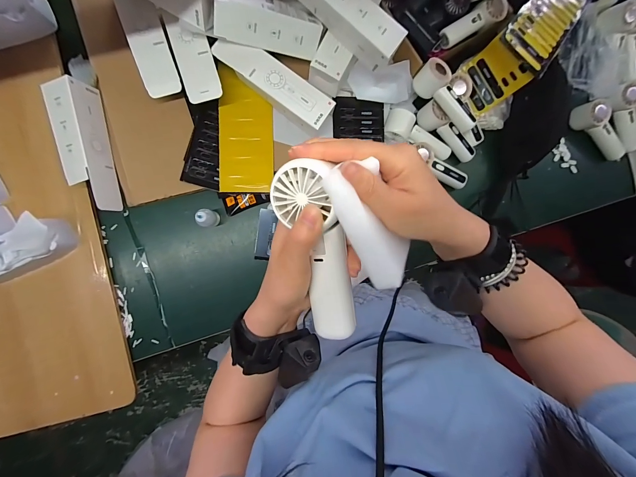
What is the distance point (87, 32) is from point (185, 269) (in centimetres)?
50.3

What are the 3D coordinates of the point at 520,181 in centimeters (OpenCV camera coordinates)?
(47.6, -13.5, 67.4)

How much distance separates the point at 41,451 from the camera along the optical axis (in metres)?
1.168

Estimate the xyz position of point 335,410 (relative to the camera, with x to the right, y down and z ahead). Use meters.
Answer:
(0.015, 0.145, 0.241)

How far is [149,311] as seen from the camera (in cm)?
59.9

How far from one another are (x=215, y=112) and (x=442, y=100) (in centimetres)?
45.9

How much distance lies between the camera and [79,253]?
0.570m

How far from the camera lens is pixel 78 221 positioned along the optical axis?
564mm

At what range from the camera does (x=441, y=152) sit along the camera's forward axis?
628 millimetres

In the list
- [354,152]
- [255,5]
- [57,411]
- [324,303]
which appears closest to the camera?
[354,152]

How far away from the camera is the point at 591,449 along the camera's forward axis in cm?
16.7

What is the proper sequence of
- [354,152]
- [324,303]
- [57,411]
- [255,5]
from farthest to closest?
1. [57,411]
2. [255,5]
3. [324,303]
4. [354,152]

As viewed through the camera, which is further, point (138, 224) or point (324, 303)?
point (138, 224)

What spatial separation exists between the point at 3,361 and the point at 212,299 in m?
0.405

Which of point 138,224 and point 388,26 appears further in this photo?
point 138,224

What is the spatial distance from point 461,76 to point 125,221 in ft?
2.500

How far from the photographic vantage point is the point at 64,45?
1.895 feet

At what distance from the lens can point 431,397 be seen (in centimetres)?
24.8

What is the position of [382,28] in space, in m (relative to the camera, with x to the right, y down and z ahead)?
(0.111, -0.360, 0.491)

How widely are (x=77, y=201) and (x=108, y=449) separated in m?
1.270

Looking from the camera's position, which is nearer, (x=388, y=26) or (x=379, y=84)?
(x=388, y=26)

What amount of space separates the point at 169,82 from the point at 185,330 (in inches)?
19.33

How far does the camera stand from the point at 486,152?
67.2 cm
